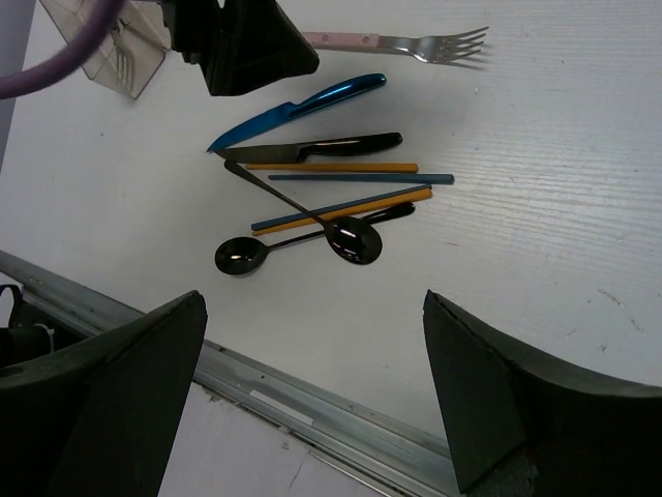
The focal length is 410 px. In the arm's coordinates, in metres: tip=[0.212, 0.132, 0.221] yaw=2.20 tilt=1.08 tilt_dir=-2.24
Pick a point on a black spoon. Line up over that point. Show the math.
Black spoon: at (353, 238)
Going straight down, the gripper lands at: (438, 304)
Offset right in the image ≈ -0.073 m
Offset up in the image ≈ 0.059 m
Image right, in the arm's axes = (cos(yaw), sin(yaw)) = (cos(2.20), sin(2.20)) = (-0.589, 0.808)
Image up, in the arm's axes = (-sin(yaw), cos(yaw)) = (-0.808, -0.589)
Move = offset right · image right + offset up · image up = -0.073 · (-0.589, 0.808) + 0.059 · (-0.808, -0.589) = (-0.005, -0.094) m
Goal = tip + move = (0.212, 0.132) + (-0.005, -0.094) = (0.207, 0.038) m
Distance to move = √((-0.005)² + (-0.094)²) = 0.094 m
Lined up already (within 0.02 m)? 0.094 ≥ 0.02, so no
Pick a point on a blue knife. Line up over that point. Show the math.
Blue knife: at (355, 87)
Going straight down, the gripper lands at: (438, 304)
Offset right in the image ≈ -0.069 m
Offset up in the image ≈ 0.204 m
Image right, in the arm's axes = (cos(yaw), sin(yaw)) = (cos(2.20), sin(2.20)) = (-0.589, 0.808)
Image up, in the arm's axes = (-sin(yaw), cos(yaw)) = (-0.808, -0.589)
Move = offset right · image right + offset up · image up = -0.069 · (-0.589, 0.808) + 0.204 · (-0.808, -0.589) = (-0.124, -0.176) m
Goal = tip + move = (0.212, 0.132) + (-0.124, -0.176) = (0.088, -0.044) m
Distance to move = √((-0.124)² + (-0.176)²) = 0.215 m
Lined up already (within 0.02 m)? 0.215 ≥ 0.02, so no
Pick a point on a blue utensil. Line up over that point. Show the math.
Blue utensil: at (391, 176)
Going straight down, the gripper lands at: (438, 304)
Offset right in the image ≈ -0.036 m
Offset up in the image ≈ 0.113 m
Image right, in the arm's axes = (cos(yaw), sin(yaw)) = (cos(2.20), sin(2.20)) = (-0.589, 0.808)
Image up, in the arm's axes = (-sin(yaw), cos(yaw)) = (-0.808, -0.589)
Move = offset right · image right + offset up · image up = -0.036 · (-0.589, 0.808) + 0.113 · (-0.808, -0.589) = (-0.070, -0.096) m
Goal = tip + move = (0.212, 0.132) + (-0.070, -0.096) = (0.142, 0.036) m
Distance to move = √((-0.070)² + (-0.096)²) = 0.119 m
Lined up already (within 0.02 m)? 0.119 ≥ 0.02, so no
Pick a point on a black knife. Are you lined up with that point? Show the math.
Black knife: at (357, 145)
Going straight down, the gripper lands at: (438, 304)
Offset right in the image ≈ -0.069 m
Offset up in the image ≈ 0.147 m
Image right, in the arm's axes = (cos(yaw), sin(yaw)) = (cos(2.20), sin(2.20)) = (-0.589, 0.808)
Image up, in the arm's axes = (-sin(yaw), cos(yaw)) = (-0.808, -0.589)
Move = offset right · image right + offset up · image up = -0.069 · (-0.589, 0.808) + 0.147 · (-0.808, -0.589) = (-0.078, -0.142) m
Goal = tip + move = (0.212, 0.132) + (-0.078, -0.142) = (0.134, -0.010) m
Distance to move = √((-0.078)² + (-0.142)²) = 0.162 m
Lined up (within 0.02 m)? 0.162 ≥ 0.02, so no
